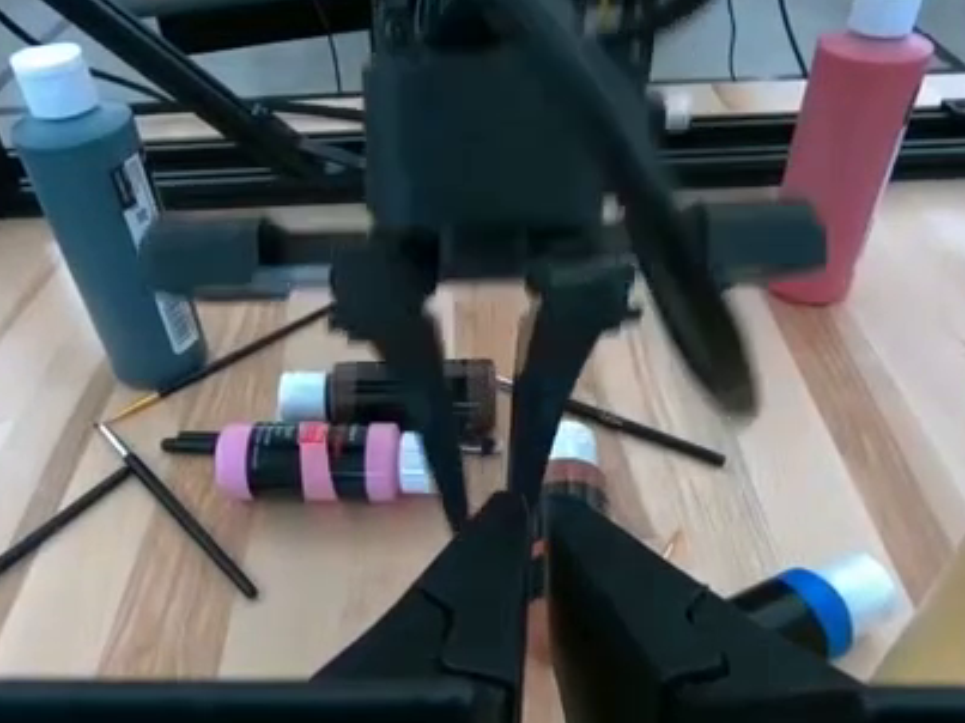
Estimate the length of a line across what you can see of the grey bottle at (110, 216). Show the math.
Real size: about 15.9 cm
Opposite edges: (35, 47), (181, 375)
Apparent size = sqrt((181 - 35)^2 + (375 - 47)^2) = 359 px
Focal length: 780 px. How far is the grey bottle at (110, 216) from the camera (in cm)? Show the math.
Distance = focal length * real size / apparent size = 780 * 15.9 / 359 = 34.5 cm
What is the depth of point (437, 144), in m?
0.150
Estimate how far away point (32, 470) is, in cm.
36.2
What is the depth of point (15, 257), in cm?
50.1
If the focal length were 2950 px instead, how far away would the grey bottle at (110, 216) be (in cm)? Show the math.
Distance = focal length * real size / apparent size = 2950 * 15.9 / 359 = 130.7 cm
